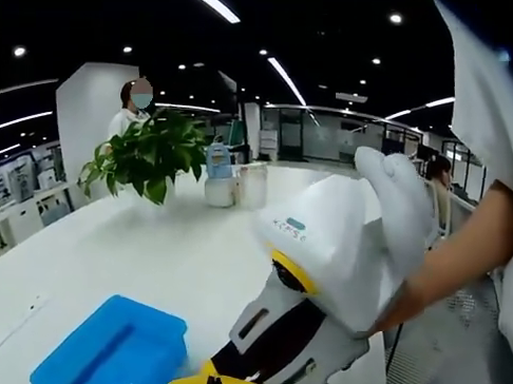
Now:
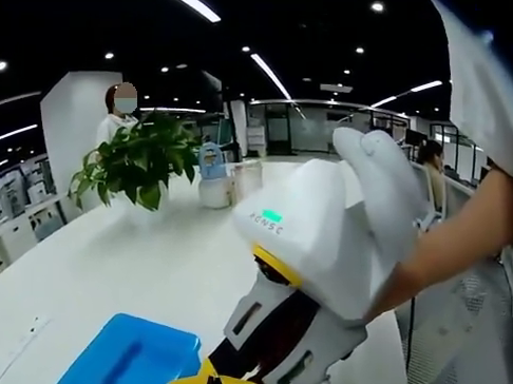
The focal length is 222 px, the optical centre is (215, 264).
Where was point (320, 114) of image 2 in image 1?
[334, 122]
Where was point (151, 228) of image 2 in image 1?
[156, 221]
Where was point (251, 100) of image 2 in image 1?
[266, 104]
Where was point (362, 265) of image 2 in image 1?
moved
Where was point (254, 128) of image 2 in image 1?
[268, 131]
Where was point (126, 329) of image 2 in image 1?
[120, 310]
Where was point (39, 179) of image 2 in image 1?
[50, 166]
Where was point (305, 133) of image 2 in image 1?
[318, 140]
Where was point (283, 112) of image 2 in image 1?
[297, 117]
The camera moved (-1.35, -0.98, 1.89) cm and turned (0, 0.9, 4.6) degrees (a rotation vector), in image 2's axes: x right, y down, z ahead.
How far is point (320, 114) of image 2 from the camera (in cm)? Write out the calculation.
In image 1: (334, 122)
Lens distortion: too large to triangulate
Depth by eye ≈ 402.3 cm
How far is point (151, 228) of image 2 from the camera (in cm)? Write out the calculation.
In image 1: (156, 221)
Lens distortion: small
Corrected for the turn = (156, 221) rotated by (0, -0.9, -4.6) degrees = (149, 226)
Disparity in x = 149 - 151 = -2 px, too small to triangulate
Depth by eye ≈ 62.1 cm
